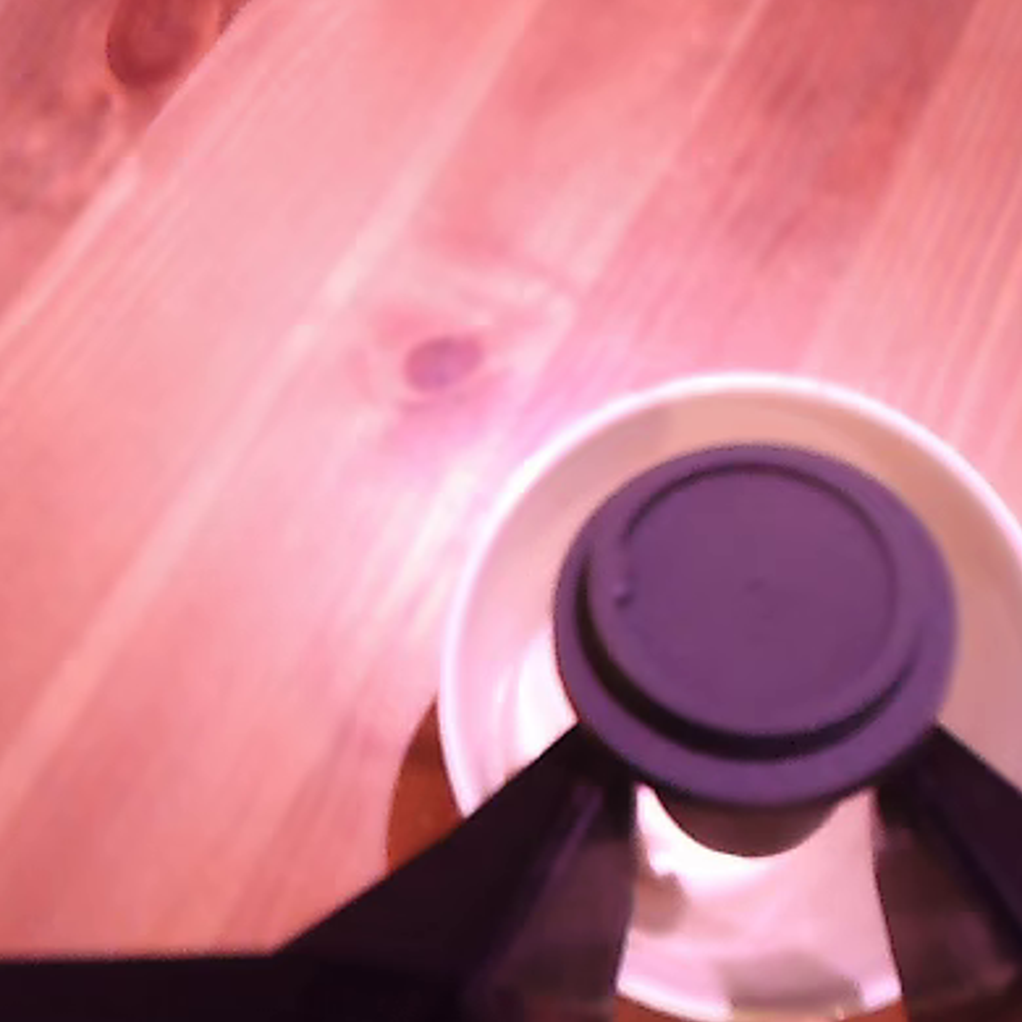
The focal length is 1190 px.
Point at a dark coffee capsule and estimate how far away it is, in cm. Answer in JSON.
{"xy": [753, 624], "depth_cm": 10.2}
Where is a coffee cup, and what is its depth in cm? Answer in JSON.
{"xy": [758, 690], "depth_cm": 9.9}
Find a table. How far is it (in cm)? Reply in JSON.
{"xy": [247, 347], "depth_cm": 23.1}
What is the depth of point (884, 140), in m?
0.273
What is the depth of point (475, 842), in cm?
9.6
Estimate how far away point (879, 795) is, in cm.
11.4
